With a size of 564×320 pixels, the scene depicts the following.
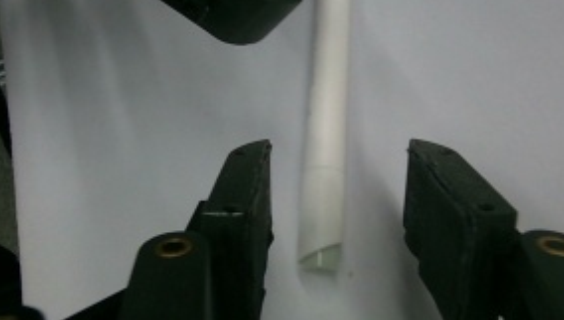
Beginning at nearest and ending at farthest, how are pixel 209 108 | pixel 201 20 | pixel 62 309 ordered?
pixel 201 20 < pixel 62 309 < pixel 209 108

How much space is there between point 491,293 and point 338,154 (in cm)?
6.8

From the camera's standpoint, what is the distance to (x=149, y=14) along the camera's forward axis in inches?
7.25

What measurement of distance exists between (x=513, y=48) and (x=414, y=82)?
0.037 metres

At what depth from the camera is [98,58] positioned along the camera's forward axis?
17.8cm

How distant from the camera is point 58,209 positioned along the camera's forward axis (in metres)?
0.148

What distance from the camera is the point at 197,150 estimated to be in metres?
0.148

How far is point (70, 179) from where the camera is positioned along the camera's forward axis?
0.153m

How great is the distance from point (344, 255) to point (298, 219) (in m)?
0.017

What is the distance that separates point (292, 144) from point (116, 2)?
0.112 m

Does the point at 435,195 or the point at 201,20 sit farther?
the point at 201,20

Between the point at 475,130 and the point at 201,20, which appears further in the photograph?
the point at 475,130

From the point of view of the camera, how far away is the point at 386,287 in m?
0.117

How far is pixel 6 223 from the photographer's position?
3.175 feet

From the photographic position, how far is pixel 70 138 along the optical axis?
0.529 feet

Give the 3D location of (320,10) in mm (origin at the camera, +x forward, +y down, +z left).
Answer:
(156, -55, -14)

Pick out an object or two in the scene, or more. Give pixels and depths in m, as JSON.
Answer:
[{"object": "smooth white cylindrical pen", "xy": [326, 96], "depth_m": 0.138}]

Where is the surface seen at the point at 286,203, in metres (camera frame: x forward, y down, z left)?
(0.134, 0.013, -0.002)
